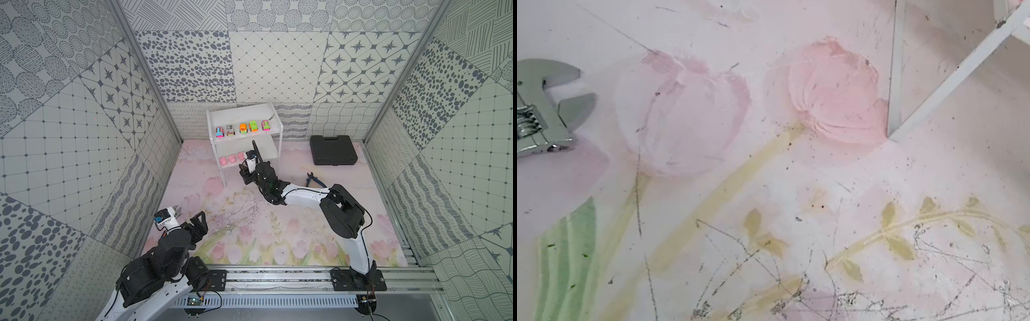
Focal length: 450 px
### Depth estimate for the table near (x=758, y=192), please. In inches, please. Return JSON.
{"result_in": 13.6}

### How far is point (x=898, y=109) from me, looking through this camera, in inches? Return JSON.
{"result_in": 16.7}

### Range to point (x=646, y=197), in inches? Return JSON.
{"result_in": 12.7}

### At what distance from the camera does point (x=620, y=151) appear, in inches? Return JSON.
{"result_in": 13.0}

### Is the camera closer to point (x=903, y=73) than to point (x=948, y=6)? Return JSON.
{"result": true}

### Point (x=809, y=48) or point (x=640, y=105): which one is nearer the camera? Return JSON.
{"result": "point (x=640, y=105)"}

